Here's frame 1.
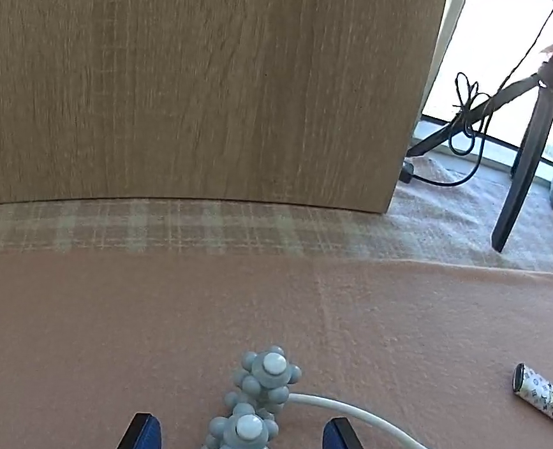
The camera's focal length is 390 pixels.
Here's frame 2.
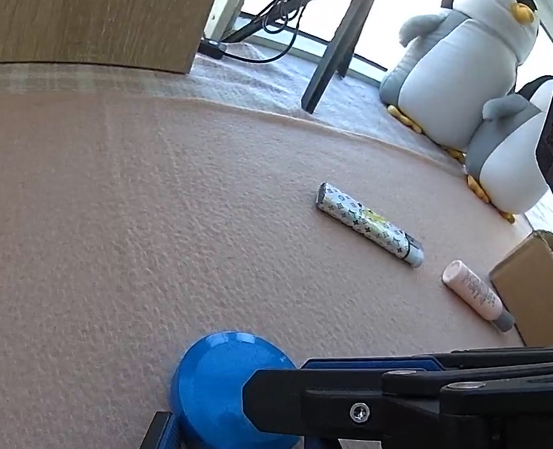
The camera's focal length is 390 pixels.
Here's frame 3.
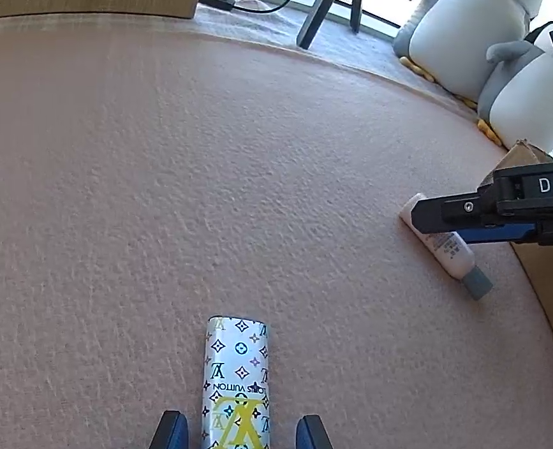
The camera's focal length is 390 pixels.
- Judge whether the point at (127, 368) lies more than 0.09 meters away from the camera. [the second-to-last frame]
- yep
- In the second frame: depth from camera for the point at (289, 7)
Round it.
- approximately 0.37 meters
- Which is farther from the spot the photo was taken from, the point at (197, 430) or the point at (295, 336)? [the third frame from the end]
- the point at (295, 336)
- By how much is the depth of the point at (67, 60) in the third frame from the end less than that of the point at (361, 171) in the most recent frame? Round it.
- 0.06 meters
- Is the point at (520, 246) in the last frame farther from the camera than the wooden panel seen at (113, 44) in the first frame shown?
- yep
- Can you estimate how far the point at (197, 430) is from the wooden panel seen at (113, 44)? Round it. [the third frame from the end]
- approximately 0.21 meters
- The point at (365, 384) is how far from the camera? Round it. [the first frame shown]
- approximately 0.18 meters
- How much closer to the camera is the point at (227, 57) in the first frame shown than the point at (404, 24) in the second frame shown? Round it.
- 0.25 meters
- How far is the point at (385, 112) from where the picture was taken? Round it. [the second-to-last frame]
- approximately 0.50 meters
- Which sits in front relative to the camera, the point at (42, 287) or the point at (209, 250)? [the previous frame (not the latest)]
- the point at (42, 287)
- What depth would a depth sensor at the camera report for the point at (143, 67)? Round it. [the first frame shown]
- approximately 0.21 meters
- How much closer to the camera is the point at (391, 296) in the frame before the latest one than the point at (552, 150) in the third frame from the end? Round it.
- 0.24 meters
